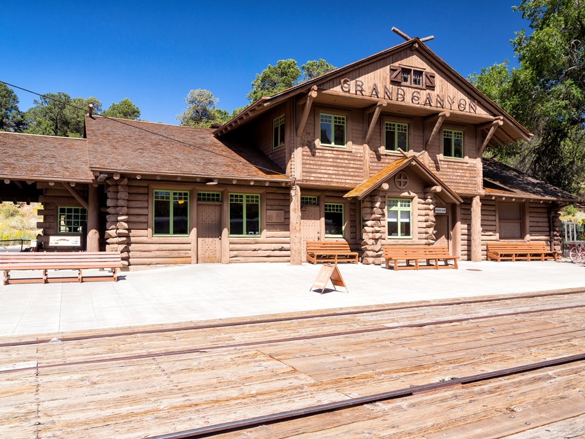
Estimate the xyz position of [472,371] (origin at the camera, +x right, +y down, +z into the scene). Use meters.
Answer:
(1.98, 1.67, 4.98)

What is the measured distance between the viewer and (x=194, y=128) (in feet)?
71.4

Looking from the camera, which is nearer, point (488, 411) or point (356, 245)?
point (488, 411)

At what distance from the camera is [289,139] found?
18.2 metres

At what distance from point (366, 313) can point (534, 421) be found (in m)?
4.84

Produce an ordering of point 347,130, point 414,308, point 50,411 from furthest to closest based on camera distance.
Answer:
point 347,130
point 414,308
point 50,411

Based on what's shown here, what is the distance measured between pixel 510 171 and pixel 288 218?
15.7 meters

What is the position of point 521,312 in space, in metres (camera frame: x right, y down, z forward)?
(4.32, 1.76, 8.56)

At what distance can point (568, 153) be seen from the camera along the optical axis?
27.6 metres

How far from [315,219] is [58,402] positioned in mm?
15428

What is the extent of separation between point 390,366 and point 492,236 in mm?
19533

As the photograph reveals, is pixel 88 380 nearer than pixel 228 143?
Yes

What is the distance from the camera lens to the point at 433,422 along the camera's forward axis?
372cm

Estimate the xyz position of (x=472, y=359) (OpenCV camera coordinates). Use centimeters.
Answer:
(217, 169, 547)

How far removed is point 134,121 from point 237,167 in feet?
20.5

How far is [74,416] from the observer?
12.5 ft

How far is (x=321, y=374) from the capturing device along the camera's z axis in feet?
16.2

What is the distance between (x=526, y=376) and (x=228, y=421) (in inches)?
128

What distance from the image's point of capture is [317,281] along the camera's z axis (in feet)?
36.6

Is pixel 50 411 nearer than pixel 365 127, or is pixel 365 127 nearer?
pixel 50 411

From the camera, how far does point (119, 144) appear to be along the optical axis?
17.5m

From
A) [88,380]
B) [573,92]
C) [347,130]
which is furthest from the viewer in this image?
[573,92]

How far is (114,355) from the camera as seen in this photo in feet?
18.5
